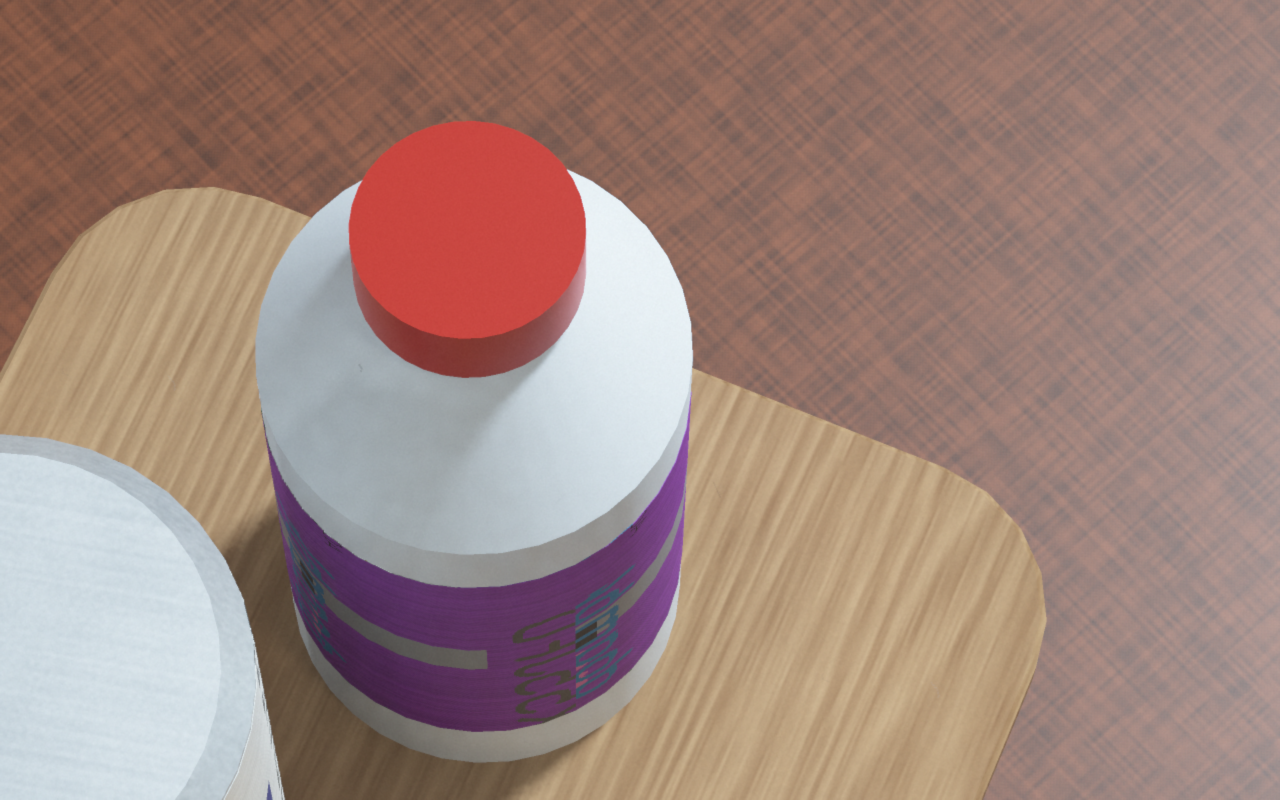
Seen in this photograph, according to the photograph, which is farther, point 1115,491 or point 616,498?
point 1115,491

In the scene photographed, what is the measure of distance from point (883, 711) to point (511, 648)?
76 mm

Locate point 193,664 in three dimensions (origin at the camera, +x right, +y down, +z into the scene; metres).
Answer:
(-0.055, 0.033, 0.591)

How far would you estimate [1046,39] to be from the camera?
92.7 cm

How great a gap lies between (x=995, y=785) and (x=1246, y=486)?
0.08 metres

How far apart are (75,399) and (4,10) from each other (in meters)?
0.21

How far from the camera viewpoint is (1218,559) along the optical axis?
888 millimetres

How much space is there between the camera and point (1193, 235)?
0.91m

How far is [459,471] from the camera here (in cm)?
62.3

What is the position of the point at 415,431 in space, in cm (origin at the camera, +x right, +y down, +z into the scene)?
(-2.9, 0.4, 62.1)

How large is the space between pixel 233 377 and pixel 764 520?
84 millimetres

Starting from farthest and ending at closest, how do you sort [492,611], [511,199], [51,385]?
[51,385], [492,611], [511,199]

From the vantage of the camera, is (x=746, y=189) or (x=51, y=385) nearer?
(x=51, y=385)

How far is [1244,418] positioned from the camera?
2.948 ft

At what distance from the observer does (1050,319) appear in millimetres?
906

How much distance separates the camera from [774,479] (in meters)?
0.73

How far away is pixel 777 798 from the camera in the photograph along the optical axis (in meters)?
0.71

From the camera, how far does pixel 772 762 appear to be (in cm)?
71.5

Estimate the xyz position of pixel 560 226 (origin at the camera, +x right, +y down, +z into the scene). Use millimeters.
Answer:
(-10, -22, 606)

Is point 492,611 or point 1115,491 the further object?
point 1115,491

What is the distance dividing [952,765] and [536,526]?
11.1 cm

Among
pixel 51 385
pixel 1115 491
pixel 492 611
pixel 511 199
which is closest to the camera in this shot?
pixel 511 199

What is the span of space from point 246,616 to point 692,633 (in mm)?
137
